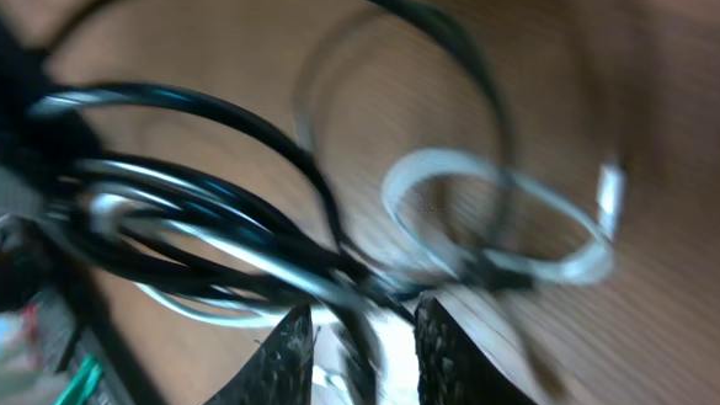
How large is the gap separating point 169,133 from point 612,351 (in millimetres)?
330

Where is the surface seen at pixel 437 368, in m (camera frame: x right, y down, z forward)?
(0.014, 0.030, 0.073)

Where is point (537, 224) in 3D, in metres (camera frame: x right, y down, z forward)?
(0.083, 0.010, 0.188)

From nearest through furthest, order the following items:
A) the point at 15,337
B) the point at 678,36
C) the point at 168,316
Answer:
the point at 678,36 < the point at 168,316 < the point at 15,337

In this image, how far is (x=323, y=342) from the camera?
244 mm

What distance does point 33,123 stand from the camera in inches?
3.08

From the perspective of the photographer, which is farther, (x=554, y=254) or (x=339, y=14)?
(x=339, y=14)

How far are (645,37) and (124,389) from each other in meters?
0.412

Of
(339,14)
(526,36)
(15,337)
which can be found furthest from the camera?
(15,337)

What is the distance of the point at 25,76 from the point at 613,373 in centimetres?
22.2

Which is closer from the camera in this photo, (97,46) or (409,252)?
(409,252)

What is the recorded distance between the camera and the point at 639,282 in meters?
0.168

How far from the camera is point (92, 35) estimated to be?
39.3 cm

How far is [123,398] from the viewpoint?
0.320 m

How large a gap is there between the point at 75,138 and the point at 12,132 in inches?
0.40

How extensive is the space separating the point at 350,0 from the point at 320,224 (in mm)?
140

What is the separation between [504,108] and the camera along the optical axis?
0.197 m

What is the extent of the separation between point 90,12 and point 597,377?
513 mm

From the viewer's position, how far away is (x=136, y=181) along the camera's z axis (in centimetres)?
8.3

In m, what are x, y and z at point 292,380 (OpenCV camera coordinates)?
(-0.011, 0.028, 0.064)

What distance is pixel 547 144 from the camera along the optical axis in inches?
7.37

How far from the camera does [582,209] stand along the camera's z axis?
7.07 inches

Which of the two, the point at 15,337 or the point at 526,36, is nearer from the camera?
the point at 526,36
